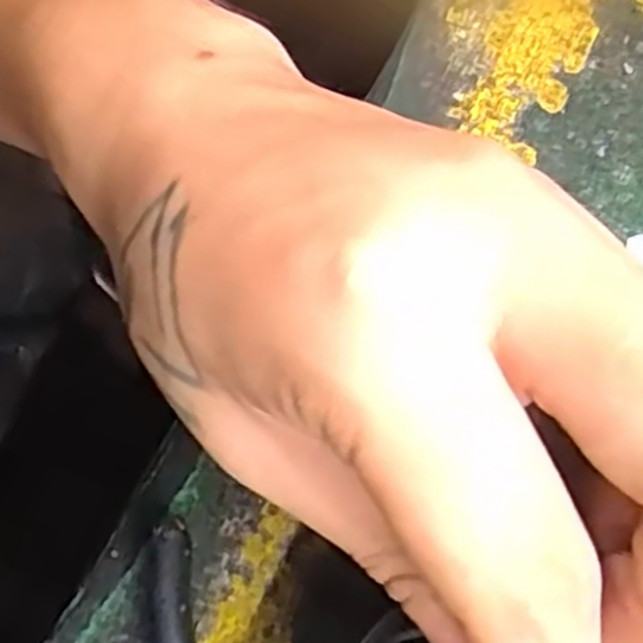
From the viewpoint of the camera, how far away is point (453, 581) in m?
0.11

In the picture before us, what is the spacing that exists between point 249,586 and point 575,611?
0.376 ft

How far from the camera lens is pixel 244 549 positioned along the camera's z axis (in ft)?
0.71

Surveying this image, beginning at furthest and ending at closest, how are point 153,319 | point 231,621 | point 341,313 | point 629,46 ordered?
point 629,46 → point 231,621 → point 153,319 → point 341,313

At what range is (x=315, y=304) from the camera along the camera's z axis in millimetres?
108

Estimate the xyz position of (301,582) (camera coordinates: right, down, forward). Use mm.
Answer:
(-4, 62, 212)

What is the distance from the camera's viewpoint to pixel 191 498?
22.3 cm

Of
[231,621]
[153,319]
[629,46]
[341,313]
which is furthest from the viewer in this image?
[629,46]

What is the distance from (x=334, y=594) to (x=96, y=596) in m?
0.06

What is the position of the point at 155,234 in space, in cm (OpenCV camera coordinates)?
(-2.7, -1.5, 14.1)

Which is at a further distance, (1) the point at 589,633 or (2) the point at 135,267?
(2) the point at 135,267

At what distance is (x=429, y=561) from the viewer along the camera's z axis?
0.373 feet

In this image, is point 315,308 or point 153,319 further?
point 153,319

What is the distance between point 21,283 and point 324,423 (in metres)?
0.25

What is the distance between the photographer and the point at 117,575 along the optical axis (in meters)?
0.22

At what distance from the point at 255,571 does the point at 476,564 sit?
0.370 ft

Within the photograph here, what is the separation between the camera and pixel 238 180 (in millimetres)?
129

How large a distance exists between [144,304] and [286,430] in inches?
1.26

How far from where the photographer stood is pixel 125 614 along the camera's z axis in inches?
8.42

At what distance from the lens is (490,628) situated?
113 millimetres

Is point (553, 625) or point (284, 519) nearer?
point (553, 625)

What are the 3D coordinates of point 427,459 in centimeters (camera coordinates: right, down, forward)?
(1.4, 1.8, 11.0)

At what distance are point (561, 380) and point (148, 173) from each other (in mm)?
80
